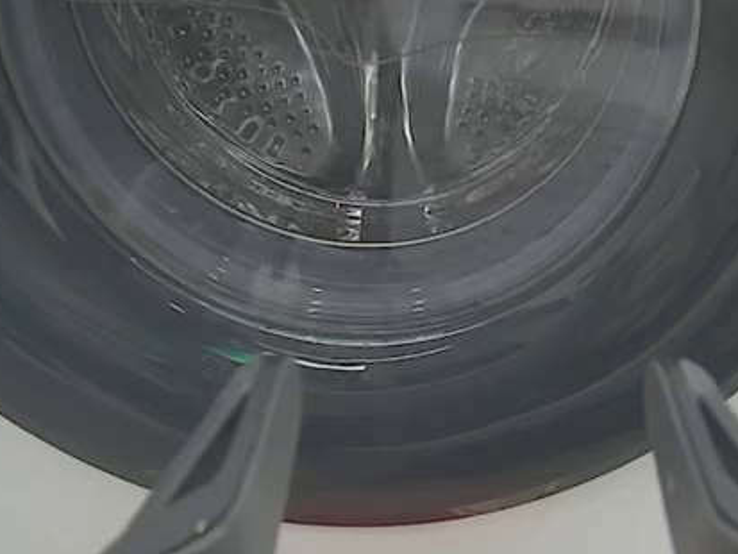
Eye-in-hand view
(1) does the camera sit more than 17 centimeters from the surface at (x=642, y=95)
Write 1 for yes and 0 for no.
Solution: 1
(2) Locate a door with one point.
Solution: (x=327, y=4)
